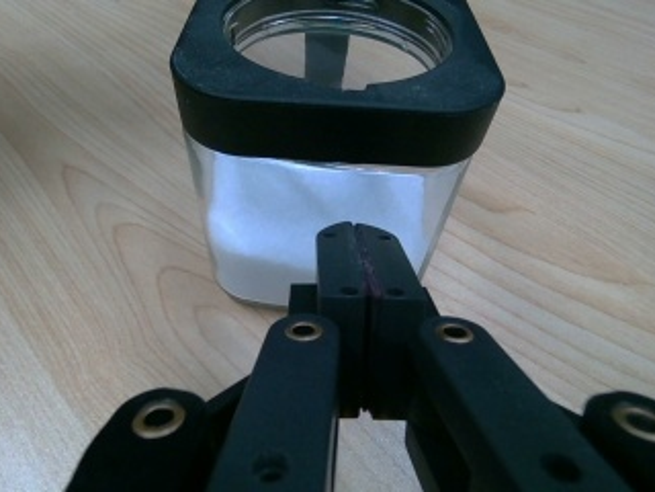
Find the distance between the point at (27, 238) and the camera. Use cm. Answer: The camera is 16.1 cm from the point at (27, 238).
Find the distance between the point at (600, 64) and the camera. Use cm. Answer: The camera is 28.3 cm from the point at (600, 64).
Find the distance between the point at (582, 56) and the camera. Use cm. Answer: The camera is 28.8 cm from the point at (582, 56).
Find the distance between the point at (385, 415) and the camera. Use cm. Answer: The camera is 8.2 cm from the point at (385, 415).
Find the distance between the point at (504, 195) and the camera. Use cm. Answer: The camera is 19.6 cm from the point at (504, 195).
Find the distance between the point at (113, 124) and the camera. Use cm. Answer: The camera is 20.9 cm from the point at (113, 124).
